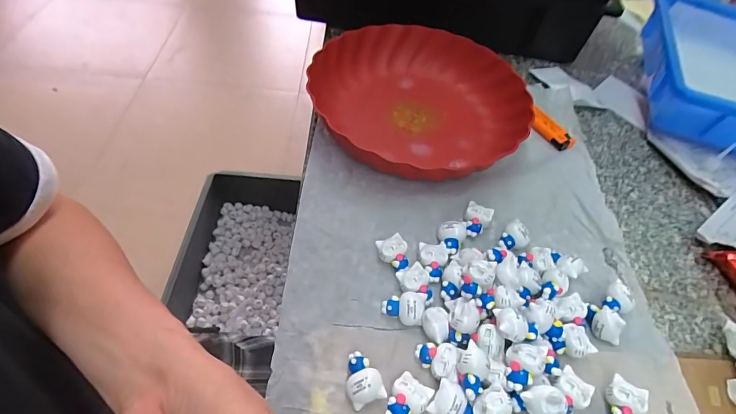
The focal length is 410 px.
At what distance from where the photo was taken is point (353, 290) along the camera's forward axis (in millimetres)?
348

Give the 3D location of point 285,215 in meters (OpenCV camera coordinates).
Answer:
(-0.248, 0.026, 1.244)

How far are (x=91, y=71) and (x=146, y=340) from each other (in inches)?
71.41

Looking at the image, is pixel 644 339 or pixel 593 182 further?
pixel 593 182

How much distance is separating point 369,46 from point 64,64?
5.575 ft

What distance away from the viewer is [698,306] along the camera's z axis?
14.73 inches

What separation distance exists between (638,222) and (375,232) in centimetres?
27.8

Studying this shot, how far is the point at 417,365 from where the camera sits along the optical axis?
308 millimetres

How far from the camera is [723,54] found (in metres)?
0.574

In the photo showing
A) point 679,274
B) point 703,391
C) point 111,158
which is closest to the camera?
point 703,391

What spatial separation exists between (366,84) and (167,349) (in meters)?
0.386

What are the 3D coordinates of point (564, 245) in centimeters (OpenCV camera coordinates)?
(19.2, 3.7, 40.4)

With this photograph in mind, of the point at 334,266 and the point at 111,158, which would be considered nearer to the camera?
the point at 334,266

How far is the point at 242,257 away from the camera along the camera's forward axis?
3.730ft

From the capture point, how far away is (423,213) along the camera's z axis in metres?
0.404

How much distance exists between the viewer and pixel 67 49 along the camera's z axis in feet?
5.561

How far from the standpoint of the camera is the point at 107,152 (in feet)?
5.210

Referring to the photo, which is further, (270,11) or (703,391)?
(270,11)

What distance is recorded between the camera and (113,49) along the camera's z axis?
65.46 inches

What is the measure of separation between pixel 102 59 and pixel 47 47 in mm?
278

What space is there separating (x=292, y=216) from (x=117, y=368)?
1025mm

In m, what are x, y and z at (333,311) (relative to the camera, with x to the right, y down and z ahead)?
(-0.028, 0.084, 0.333)

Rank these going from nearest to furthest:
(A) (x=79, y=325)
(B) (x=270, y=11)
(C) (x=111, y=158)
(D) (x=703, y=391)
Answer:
(A) (x=79, y=325), (D) (x=703, y=391), (C) (x=111, y=158), (B) (x=270, y=11)
